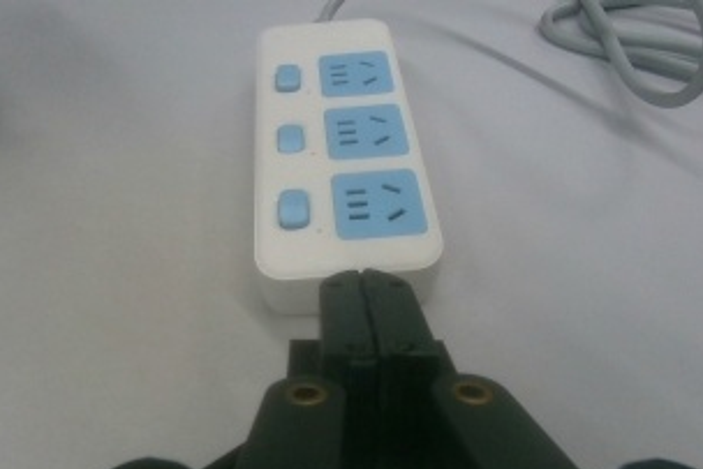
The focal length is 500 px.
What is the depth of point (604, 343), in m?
0.19
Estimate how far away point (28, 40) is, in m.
0.33
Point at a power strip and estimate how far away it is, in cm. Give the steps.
Position in the image: (345, 211)
Endpoints: (258, 174), (419, 154)
Apparent size = sqrt((419 - 258)**2 + (174 - 154)**2) = 162 px
True size ~ 6.8 cm
Depth = focal length * true size / apparent size = 500 * 6.8 / 162 = 21.0 cm
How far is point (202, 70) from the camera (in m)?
0.30
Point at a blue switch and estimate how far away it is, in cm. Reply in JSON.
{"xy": [294, 202], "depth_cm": 19.7}
